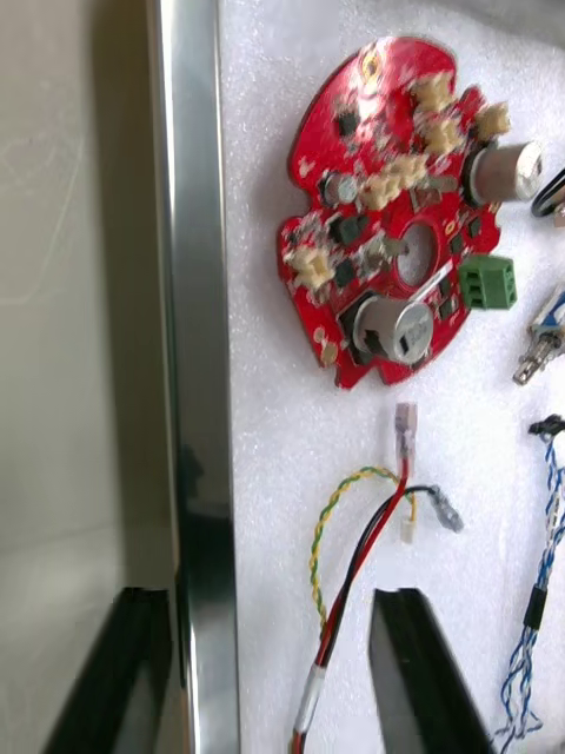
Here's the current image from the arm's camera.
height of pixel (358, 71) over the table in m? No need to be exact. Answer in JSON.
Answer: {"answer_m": 0.02}
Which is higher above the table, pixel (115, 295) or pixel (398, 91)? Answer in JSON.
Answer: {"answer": "pixel (398, 91)"}
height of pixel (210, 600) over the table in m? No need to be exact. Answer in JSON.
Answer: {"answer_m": 0.03}
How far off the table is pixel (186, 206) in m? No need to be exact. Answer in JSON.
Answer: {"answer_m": 0.03}
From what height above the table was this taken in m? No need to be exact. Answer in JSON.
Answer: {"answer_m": 0.11}
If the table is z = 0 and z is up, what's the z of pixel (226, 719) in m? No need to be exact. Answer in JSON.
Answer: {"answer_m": 0.03}
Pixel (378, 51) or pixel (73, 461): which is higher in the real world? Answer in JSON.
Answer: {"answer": "pixel (378, 51)"}
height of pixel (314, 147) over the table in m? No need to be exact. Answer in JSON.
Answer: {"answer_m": 0.02}
